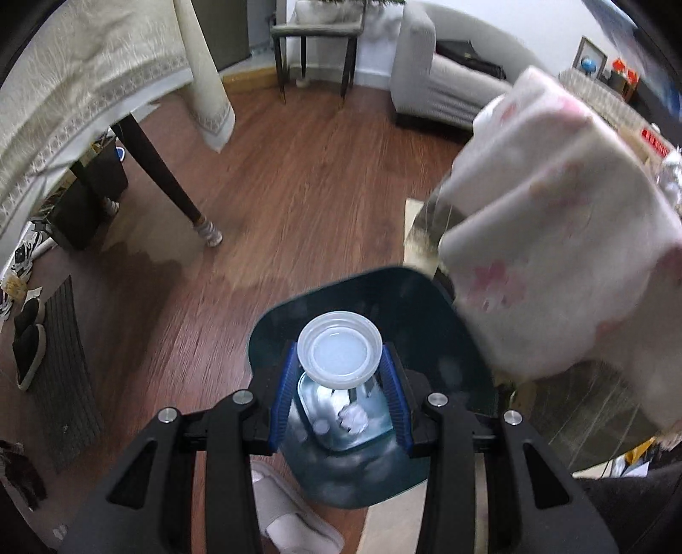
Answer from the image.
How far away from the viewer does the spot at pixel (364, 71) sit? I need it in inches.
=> about 47.4 in
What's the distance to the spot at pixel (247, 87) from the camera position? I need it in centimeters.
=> about 117.7 cm
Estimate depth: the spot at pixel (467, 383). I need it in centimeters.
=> about 27.0 cm
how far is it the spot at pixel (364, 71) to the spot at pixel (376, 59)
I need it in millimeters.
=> about 116 mm
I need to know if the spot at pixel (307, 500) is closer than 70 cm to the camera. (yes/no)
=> yes
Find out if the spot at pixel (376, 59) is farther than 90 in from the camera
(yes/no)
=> no
